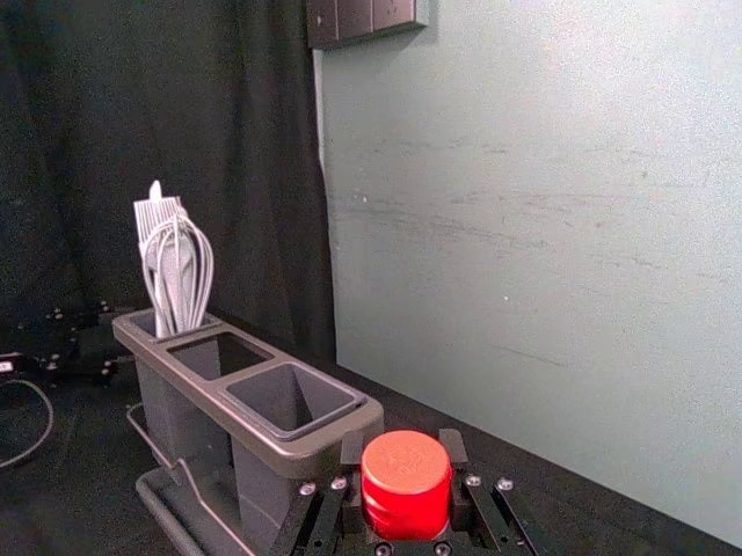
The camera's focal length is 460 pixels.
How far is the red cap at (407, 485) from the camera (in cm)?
13.3
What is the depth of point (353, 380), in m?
0.583
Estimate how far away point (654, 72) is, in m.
0.543
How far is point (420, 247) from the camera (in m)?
0.844
